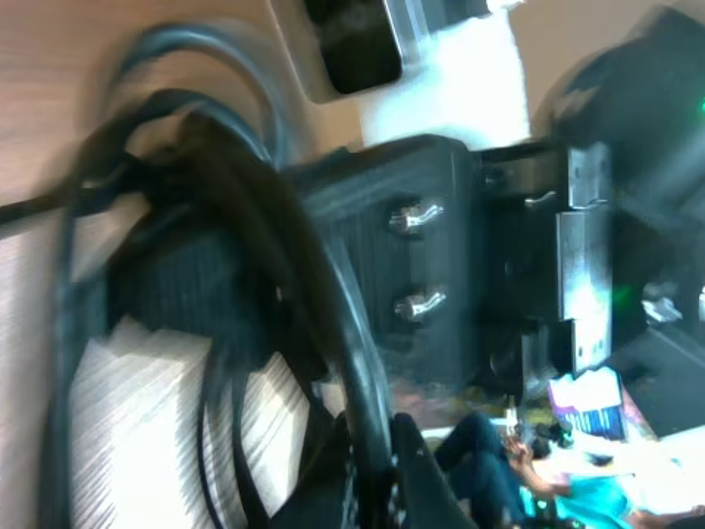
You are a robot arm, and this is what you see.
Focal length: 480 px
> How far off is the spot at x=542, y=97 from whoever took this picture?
691 mm
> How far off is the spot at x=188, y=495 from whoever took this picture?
420 mm
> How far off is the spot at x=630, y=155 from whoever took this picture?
154 mm
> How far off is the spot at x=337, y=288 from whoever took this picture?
83 mm
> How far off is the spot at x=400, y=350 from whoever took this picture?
107 mm
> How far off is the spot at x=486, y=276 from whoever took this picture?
120 mm
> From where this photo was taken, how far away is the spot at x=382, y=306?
110 mm
